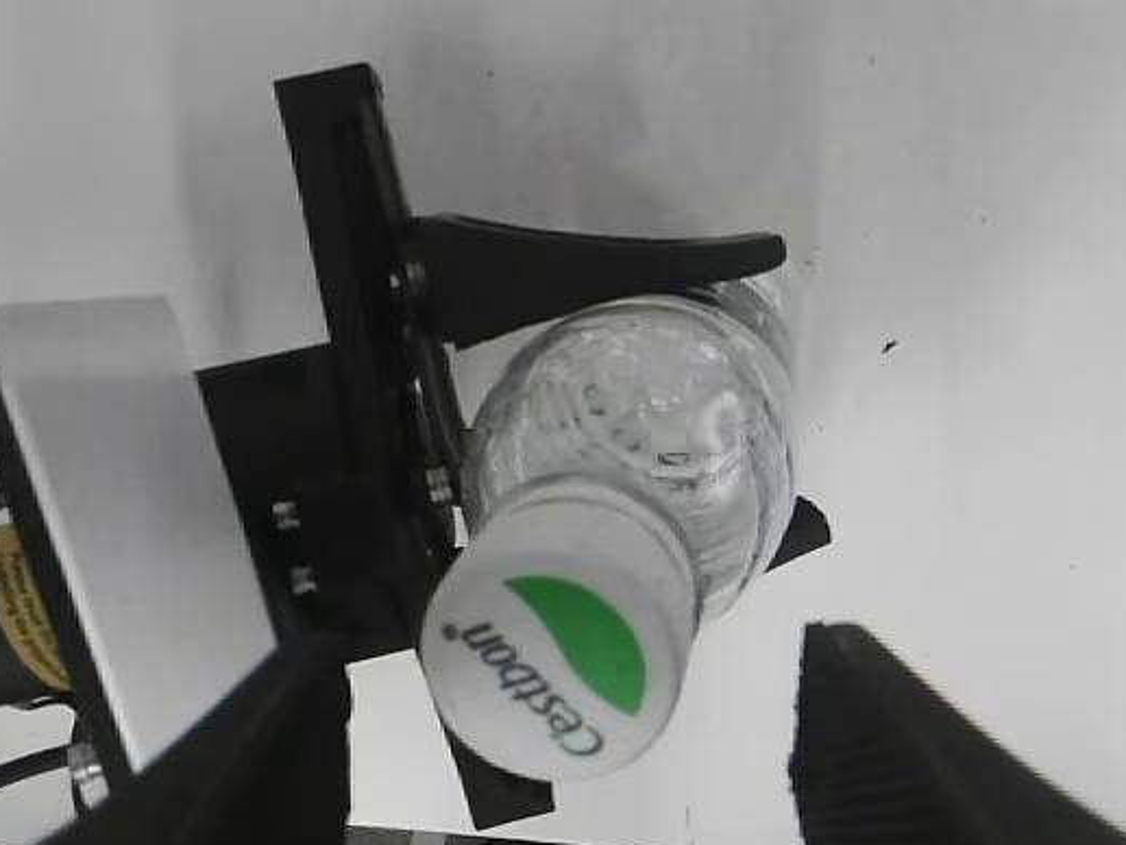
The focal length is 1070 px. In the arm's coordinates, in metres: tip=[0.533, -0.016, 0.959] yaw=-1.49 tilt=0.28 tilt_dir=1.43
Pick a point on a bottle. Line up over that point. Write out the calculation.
Bottle: pixel (628, 458)
Going straight down, the gripper lands at: (587, 684)
Error right in the image ~ -0.007 m, after correcting for the viewing angle (in raw pixels, the point is right of the landing spot)
Error up in the image ~ 0.009 m
Image right, in the arm's axes = (cos(yaw), sin(yaw)) = (cos(-1.49), sin(-1.49)) = (0.081, -0.997)
Image up, in the arm's axes = (-sin(yaw), cos(yaw)) = (0.997, 0.081)
Move = error right * image right + error up * image up = -0.007 * (0.081, -0.997) + 0.009 * (0.997, 0.081) = (0.008, 0.008) m
New position = tip + move = (0.533, -0.016) + (0.008, 0.008) = (0.541, -0.008) m
Distance to move = sqrt(0.008**2 + 0.008**2) = 0.011 m
Lined up to begin with (within 0.02 m)? 0.011 < 0.02, so yes
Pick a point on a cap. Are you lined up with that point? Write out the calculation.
Cap: pixel (560, 626)
Going straight down, the gripper lands at: (587, 684)
Error right in the image ~ -0.003 m
Error up in the image ~ 0.007 m
Image right, in the arm's axes = (cos(yaw), sin(yaw)) = (cos(-1.49), sin(-1.49)) = (0.081, -0.997)
Image up, in the arm's axes = (-sin(yaw), cos(yaw)) = (0.997, 0.081)
Move = error right * image right + error up * image up = -0.003 * (0.081, -0.997) + 0.007 * (0.997, 0.081) = (0.007, 0.004) m
New position = tip + move = (0.533, -0.016) + (0.007, 0.004) = (0.540, -0.012) m
Distance to move = sqrt(0.007**2 + 0.004**2) = 0.008 m
Lined up (within 0.02 m)? 0.008 < 0.02, so yes
